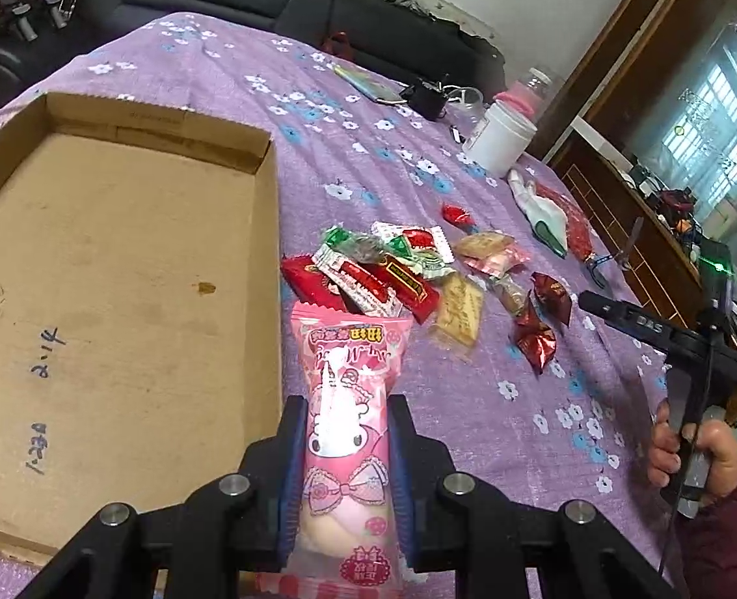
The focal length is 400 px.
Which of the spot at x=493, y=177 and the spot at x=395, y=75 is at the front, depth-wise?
the spot at x=493, y=177
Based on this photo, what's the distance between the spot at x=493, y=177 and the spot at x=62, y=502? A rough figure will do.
63 cm
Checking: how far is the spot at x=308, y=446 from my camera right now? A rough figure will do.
10 cm
